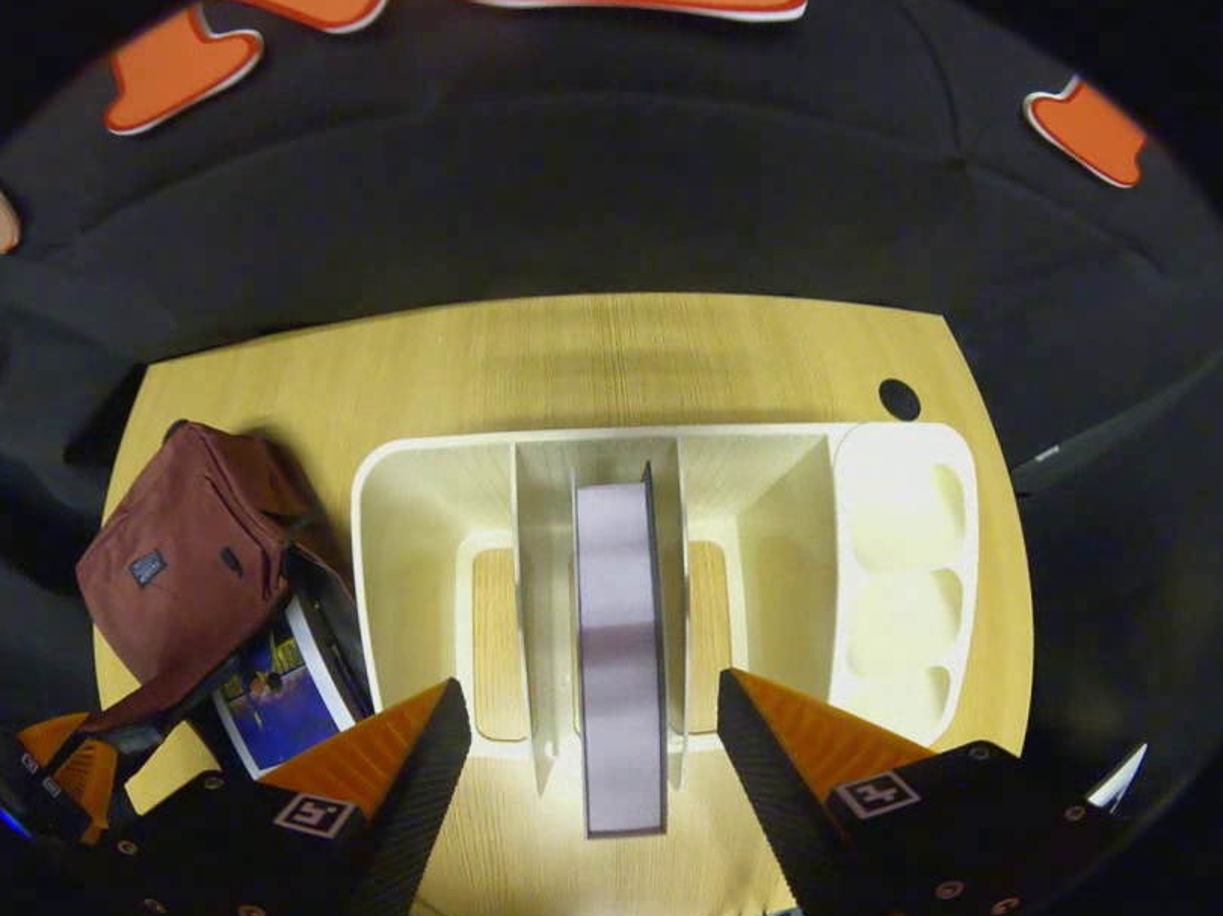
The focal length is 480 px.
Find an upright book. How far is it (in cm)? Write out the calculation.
Location: (621, 646)
Endpoints: (577, 652), (662, 649)
Size in the image = √((662 − 577)² + (652 − 649)²) = 85 px
Physical size ≈ 2.9 cm
Distance = focal length × physical size / size in the image = 480 × 2.9 / 85 = 16.4 cm
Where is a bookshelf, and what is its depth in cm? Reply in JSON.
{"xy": [400, 495], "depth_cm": 27.2}
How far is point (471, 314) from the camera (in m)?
0.465
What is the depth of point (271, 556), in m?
0.313
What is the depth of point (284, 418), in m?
0.456
